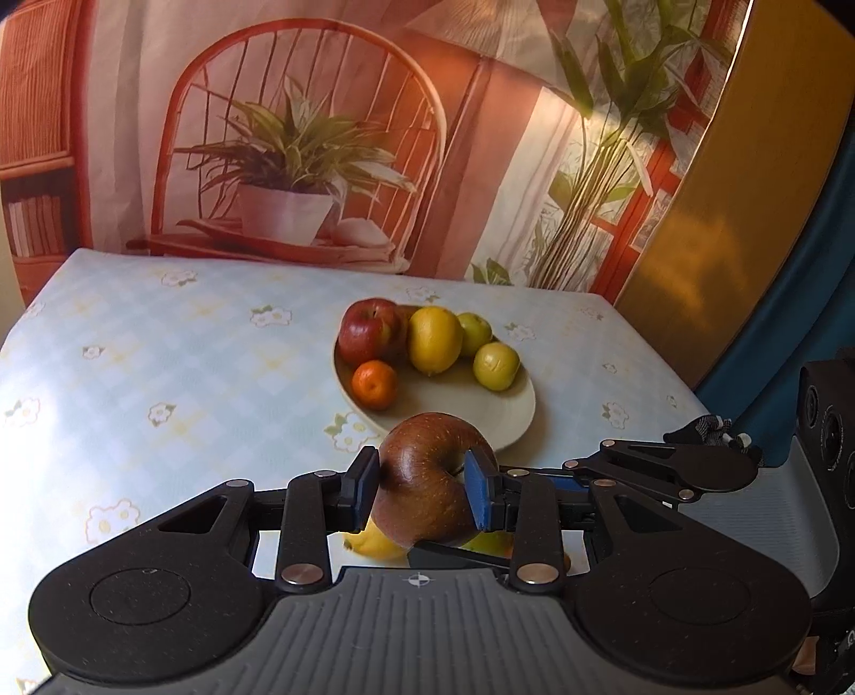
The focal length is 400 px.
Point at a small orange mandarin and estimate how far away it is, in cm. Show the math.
Location: (374, 384)
Endpoints: (352, 377), (396, 392)
Apparent size = sqrt((396 - 352)^2 + (392 - 377)^2) = 46 px
Actual size ≈ 3.9 cm
Distance from the camera = focal length * actual size / apparent size = 400 * 3.9 / 46 = 33.9 cm
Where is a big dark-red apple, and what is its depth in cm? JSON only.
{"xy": [428, 481], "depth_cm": 15.1}
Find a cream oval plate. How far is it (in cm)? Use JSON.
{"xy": [508, 423], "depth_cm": 36.9}
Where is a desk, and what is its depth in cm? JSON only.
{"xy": [161, 375], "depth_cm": 30.0}
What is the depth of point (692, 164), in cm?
60.2
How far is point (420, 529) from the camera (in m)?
0.150
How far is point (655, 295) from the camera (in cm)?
78.6
